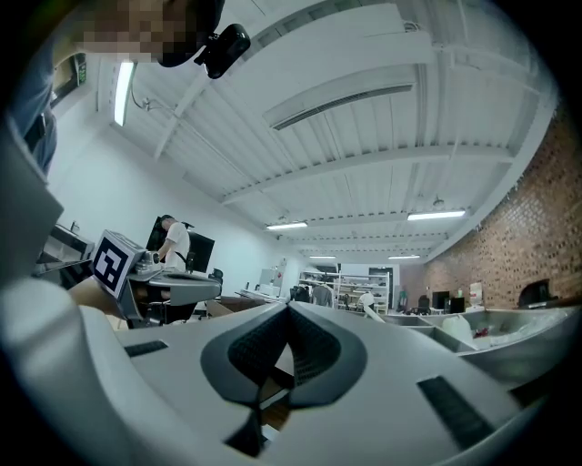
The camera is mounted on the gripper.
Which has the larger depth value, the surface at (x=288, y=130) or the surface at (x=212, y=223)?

the surface at (x=212, y=223)

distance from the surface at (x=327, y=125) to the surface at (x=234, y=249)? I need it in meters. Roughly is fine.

3.3 m

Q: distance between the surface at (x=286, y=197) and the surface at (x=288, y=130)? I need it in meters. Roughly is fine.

1.5 m

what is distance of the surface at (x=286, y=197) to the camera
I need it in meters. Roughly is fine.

2.9 m

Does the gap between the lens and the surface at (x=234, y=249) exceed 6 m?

no

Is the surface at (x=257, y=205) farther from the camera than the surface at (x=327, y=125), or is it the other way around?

the surface at (x=257, y=205)

